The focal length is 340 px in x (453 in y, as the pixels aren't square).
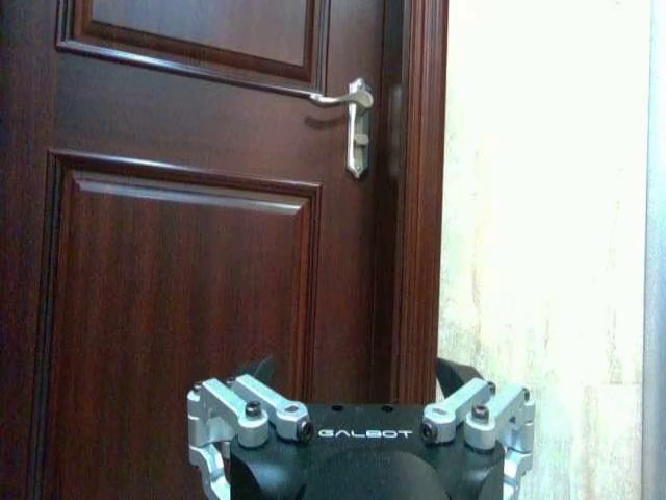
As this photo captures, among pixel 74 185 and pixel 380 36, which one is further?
pixel 380 36

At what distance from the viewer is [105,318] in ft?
1.820

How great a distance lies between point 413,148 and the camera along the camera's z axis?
574mm

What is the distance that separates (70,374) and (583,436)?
915 mm

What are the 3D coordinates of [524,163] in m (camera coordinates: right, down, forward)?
(0.348, -0.131, 0.636)

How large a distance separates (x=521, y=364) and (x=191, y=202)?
0.633m

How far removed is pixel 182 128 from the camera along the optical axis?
0.586 meters

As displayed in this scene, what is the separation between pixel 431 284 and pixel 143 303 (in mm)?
489

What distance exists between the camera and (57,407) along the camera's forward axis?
53.7cm

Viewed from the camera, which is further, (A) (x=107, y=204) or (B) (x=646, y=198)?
(B) (x=646, y=198)

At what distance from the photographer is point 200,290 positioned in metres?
0.591

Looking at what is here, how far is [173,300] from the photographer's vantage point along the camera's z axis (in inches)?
22.85

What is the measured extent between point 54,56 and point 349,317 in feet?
1.949

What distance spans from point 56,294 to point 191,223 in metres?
0.223

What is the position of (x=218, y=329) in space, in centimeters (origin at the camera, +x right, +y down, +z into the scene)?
(-21.8, 9.9, 59.8)

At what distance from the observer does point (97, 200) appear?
55.3 cm

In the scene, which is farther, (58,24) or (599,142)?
(599,142)

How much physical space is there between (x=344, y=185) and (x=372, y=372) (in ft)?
0.893

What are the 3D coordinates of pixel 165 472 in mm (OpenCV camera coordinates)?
(-301, 280, 575)

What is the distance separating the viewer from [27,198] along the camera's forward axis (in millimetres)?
529

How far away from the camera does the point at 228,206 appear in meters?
0.604
